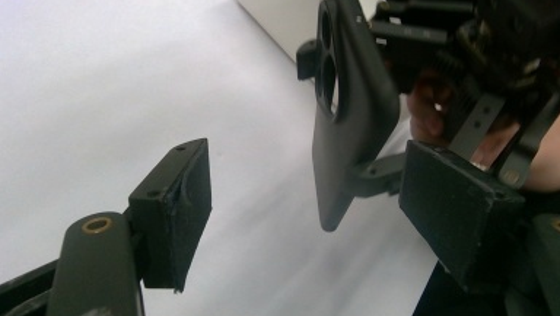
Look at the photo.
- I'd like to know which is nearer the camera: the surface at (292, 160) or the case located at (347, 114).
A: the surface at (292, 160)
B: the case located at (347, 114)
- B
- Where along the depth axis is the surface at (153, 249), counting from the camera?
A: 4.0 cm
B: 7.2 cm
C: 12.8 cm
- B
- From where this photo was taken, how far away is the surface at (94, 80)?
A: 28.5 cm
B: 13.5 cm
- A
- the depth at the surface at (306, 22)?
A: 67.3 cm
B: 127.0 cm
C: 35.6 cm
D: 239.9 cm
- C
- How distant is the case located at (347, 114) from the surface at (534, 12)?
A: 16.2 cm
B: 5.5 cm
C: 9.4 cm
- C
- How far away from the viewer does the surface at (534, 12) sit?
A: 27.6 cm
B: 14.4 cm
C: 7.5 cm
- B
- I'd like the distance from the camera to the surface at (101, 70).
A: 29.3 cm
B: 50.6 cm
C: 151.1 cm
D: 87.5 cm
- A
